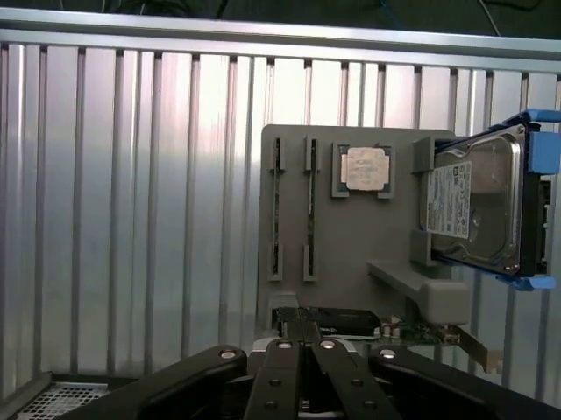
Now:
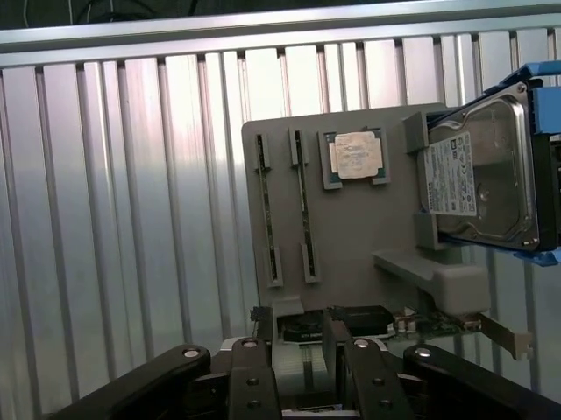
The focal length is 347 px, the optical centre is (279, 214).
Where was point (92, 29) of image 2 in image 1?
[135, 19]
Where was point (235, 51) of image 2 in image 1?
[265, 57]
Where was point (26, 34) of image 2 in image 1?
[74, 17]
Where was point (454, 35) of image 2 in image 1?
[470, 69]
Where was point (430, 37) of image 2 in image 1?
[448, 68]
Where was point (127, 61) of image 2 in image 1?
[164, 54]
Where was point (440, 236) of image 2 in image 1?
[433, 254]
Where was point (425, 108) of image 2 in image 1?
[435, 133]
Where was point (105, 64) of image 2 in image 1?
[144, 54]
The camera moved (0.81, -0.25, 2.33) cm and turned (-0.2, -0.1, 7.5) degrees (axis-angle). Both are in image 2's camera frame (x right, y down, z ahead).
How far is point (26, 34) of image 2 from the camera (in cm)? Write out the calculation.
Same point in image 1: (74, 17)
Lens distortion: small
Without the rotation = (74, 17) rotated by (0.2, 0.1, -7.5) degrees = (50, 44)
Disparity in x = 50 - 26 = 24 px
Pixels from centre = 50 - 279 = -229 px
Depth = (focal length * move right - pixels from centre * move ahead) / disparity = (347 * 0.81 - (-229) * 2.33) / 24 = (281.07 - (-533.57)) / 24 = 814.64 / 24 = 33.9 cm
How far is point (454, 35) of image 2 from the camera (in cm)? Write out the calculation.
Same point in image 1: (470, 69)
Lens distortion: small
Without the rotation = (470, 69) rotated by (0.2, 0.1, -7.5) degrees = (450, 44)
Disparity in y = 44 - 35 = 9 px, too small to triangulate
Depth ≈ 34.9 cm
